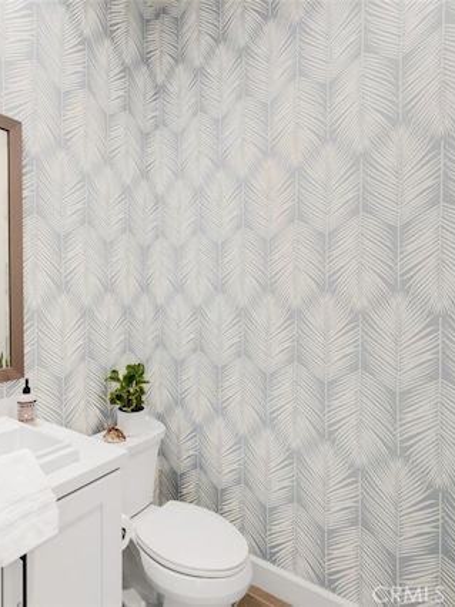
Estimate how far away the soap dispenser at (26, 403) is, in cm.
144.7
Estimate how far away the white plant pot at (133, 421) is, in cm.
173.7
